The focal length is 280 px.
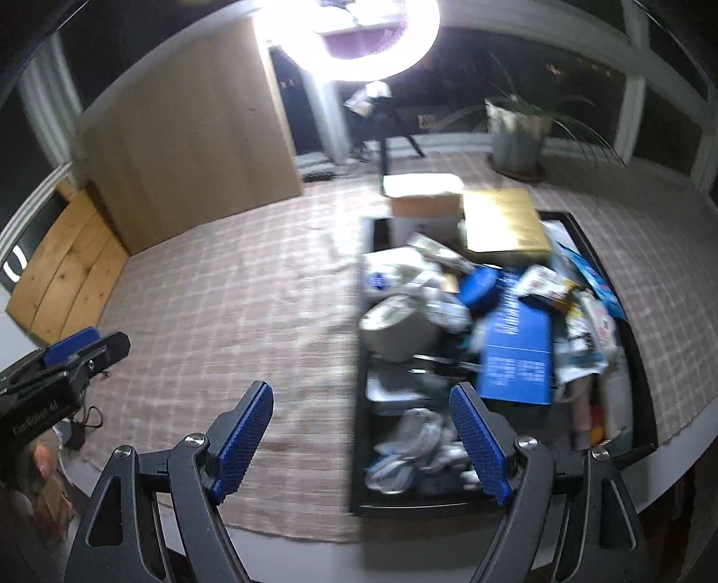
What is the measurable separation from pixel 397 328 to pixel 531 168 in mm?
445

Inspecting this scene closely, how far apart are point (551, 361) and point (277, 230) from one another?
1.493 ft

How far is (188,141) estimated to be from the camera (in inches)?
16.39

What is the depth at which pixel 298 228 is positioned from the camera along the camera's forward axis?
456 mm

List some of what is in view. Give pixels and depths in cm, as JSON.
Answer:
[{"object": "black container", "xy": [359, 359], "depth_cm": 24.8}, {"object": "toilet roll", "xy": [395, 328], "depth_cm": 22.0}, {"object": "blue box", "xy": [516, 354], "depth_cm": 18.9}, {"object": "gold box", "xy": [505, 220], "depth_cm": 27.3}]

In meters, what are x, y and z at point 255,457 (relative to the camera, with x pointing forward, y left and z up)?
(0.257, 0.116, -0.163)

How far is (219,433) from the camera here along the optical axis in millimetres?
72

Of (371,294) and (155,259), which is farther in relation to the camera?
(155,259)

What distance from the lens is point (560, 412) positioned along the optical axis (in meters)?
0.18

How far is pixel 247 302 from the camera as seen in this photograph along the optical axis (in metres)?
0.38

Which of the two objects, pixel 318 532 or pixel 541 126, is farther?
pixel 541 126

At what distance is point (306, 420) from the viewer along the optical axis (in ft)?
0.90

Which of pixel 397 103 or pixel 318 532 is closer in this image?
pixel 318 532

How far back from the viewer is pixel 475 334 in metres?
0.22

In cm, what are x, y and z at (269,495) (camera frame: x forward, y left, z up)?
(23.1, 9.6, -19.6)

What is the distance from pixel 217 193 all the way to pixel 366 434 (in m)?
0.56

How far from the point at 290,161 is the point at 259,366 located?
15.22 inches

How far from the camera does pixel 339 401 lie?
280mm
